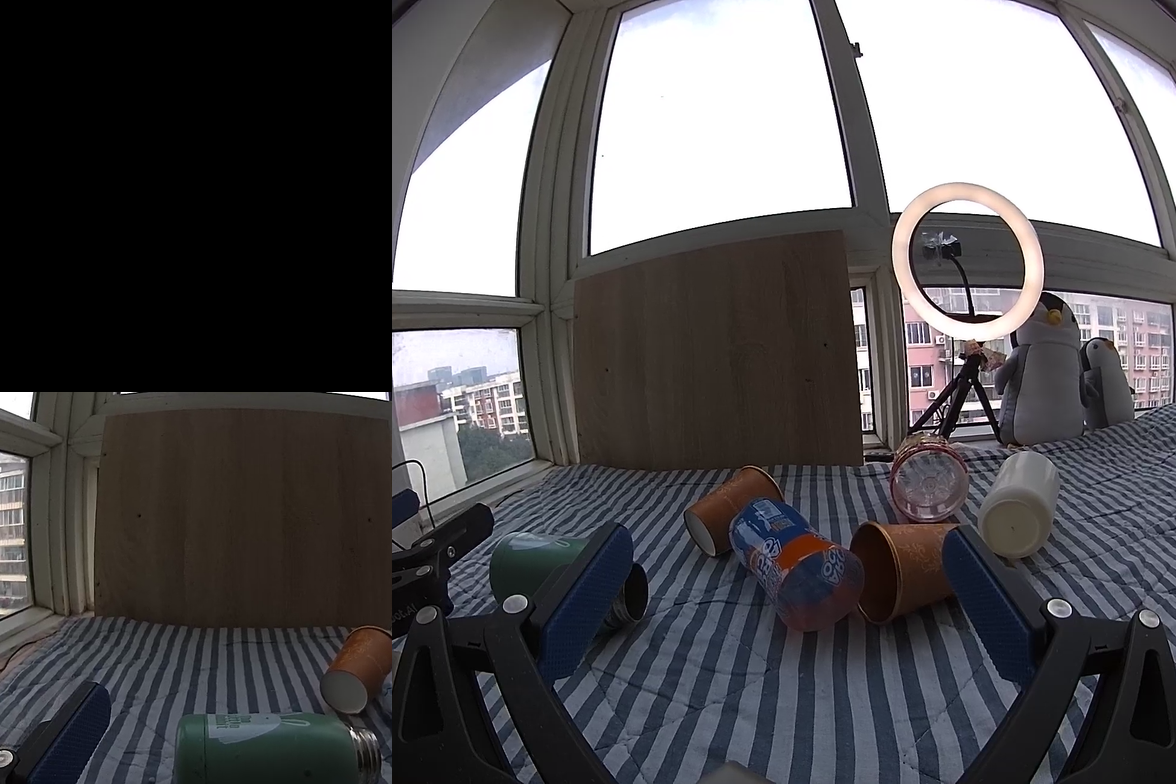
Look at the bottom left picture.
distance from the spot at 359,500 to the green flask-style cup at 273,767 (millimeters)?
roughly 520 millimeters

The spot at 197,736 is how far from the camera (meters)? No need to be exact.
0.18 meters.

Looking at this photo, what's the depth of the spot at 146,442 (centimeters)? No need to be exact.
Somewhere near 59 centimeters.

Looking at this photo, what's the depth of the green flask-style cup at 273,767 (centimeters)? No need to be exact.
Somewhere near 16 centimeters.

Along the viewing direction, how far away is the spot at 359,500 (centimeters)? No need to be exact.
The spot at 359,500 sits about 55 centimeters away.

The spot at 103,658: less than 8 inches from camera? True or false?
False

